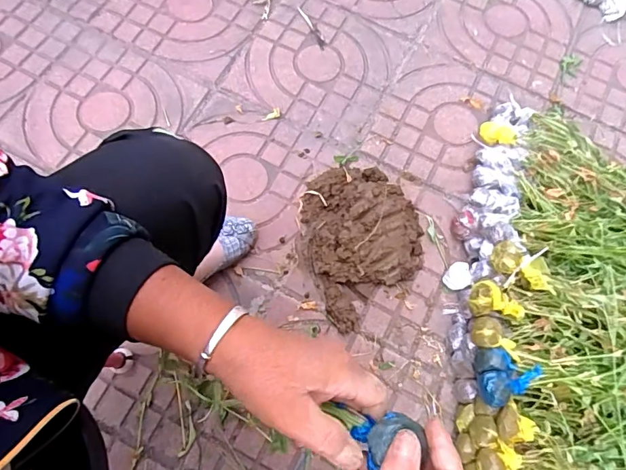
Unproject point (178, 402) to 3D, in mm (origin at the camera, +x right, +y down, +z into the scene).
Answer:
(-209, 260, 708)

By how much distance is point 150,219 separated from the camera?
0.359 metres

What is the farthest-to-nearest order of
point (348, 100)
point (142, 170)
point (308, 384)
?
point (348, 100), point (142, 170), point (308, 384)

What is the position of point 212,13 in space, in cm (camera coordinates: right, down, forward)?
(-20.7, -45.8, 94.1)

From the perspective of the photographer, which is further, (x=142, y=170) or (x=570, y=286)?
(x=570, y=286)

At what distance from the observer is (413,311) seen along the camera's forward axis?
0.780 meters

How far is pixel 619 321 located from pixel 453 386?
10.59 inches

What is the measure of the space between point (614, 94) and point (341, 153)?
1.930ft

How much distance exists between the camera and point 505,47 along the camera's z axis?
0.965m

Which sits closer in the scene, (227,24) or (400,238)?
(400,238)

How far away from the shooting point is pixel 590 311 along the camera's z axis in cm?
71.1

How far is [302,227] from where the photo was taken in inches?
32.06

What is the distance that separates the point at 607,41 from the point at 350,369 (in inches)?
41.38

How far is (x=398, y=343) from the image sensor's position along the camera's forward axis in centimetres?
76.1

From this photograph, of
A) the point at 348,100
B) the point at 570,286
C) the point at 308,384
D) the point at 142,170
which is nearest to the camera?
the point at 308,384

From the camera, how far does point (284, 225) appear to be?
814mm

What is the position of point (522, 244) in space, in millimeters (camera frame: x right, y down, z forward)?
(339, 15, 738)

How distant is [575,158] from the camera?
2.657 feet

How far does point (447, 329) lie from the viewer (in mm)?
768

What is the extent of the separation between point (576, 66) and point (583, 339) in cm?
58.1

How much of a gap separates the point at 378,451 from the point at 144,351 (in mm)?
535

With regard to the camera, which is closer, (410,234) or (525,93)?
(410,234)

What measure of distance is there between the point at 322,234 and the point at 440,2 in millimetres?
607
